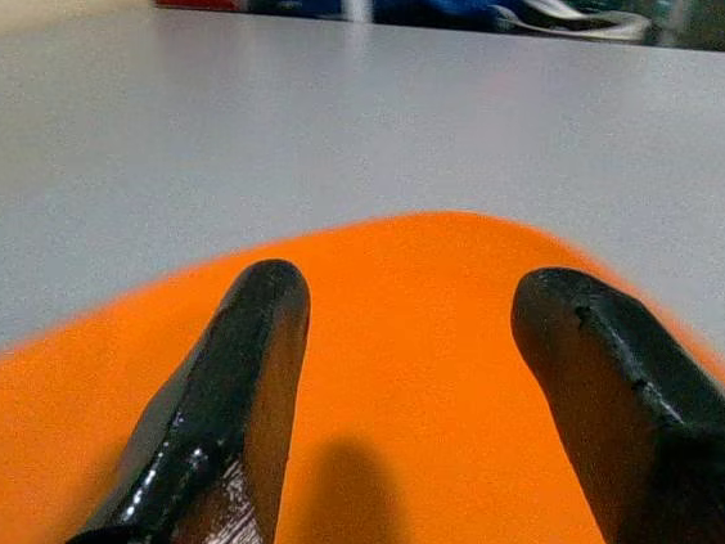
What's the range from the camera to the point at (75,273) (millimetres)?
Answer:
Depth: 206 mm.
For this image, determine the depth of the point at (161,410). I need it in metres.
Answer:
0.065 m or so.
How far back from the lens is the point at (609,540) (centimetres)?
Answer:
It's roughly 7.3 cm from the lens.
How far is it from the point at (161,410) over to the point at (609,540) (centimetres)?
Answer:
Straight line: 6.4 cm.
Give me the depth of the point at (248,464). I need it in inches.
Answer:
Close to 2.5 in.
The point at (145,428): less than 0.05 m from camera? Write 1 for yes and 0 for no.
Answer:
0
